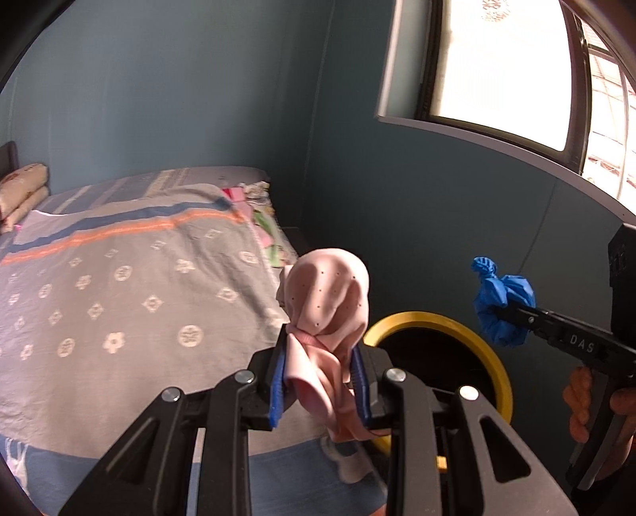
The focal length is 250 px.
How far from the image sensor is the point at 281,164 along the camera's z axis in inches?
61.21

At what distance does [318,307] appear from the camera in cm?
11.0

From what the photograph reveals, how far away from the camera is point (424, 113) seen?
73.9 centimetres

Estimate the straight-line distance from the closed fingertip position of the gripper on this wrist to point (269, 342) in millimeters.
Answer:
279

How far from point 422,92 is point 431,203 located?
548 mm

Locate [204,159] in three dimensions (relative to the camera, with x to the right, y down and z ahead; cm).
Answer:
(-74.8, -72.9, 136.7)

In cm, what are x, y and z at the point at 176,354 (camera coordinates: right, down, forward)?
(-23.4, 13.9, 33.8)

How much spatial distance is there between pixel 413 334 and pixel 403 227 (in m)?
0.414

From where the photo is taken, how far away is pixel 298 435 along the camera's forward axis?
263 millimetres

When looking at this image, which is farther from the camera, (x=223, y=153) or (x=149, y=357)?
(x=223, y=153)

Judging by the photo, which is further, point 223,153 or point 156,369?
point 223,153

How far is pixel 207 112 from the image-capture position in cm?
118.8

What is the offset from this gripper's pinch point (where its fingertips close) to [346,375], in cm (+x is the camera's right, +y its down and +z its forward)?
(1.3, 1.3, -2.7)

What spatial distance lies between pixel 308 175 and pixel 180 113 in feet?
3.236

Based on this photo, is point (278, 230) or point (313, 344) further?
point (278, 230)

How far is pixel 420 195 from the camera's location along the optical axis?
625 mm

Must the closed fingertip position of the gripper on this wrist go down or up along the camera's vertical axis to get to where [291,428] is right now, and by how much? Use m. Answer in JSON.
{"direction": "down", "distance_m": 0.173}

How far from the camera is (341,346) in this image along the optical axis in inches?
4.27

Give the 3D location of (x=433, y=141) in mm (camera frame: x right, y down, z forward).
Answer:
(311, -346, 538)

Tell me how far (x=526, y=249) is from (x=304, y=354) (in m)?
0.474

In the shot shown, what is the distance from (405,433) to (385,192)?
0.826 meters

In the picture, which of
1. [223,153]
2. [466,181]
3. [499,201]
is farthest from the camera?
[223,153]

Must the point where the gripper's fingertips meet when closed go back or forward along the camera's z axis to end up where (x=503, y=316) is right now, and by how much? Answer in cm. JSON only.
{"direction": "forward", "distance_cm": 3.1}

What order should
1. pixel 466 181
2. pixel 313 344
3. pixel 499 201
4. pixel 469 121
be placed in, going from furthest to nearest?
pixel 469 121
pixel 466 181
pixel 499 201
pixel 313 344

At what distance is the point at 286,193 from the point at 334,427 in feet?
5.682

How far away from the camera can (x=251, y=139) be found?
1.390 metres

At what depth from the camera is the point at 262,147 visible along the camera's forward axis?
1.445 meters
